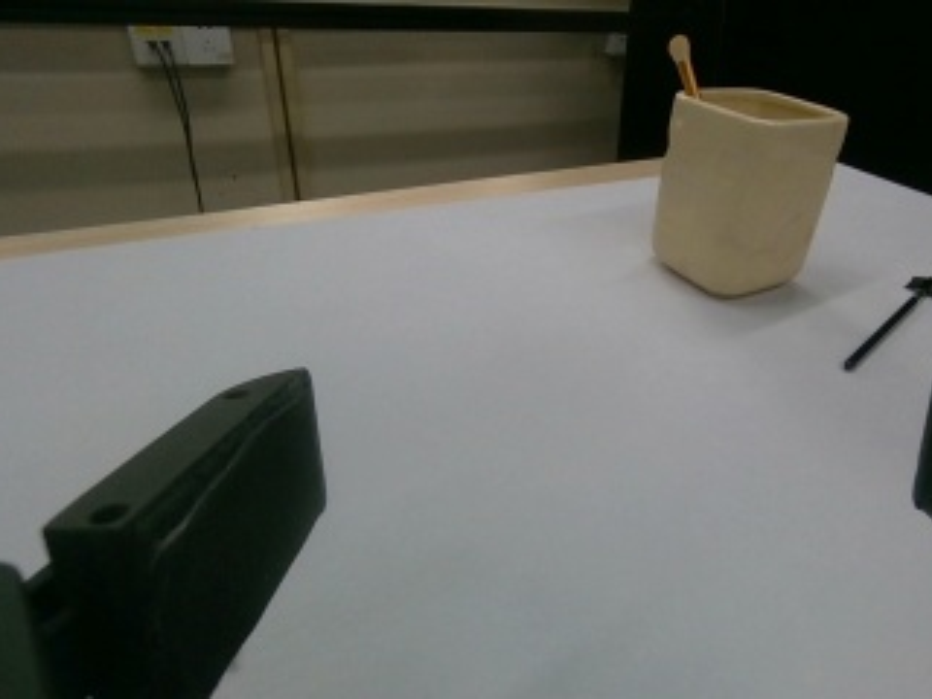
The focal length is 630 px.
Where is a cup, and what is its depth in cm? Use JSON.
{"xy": [755, 138], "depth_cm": 34.1}
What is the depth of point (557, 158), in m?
1.850
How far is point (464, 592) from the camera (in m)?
0.205
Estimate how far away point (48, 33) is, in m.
1.089
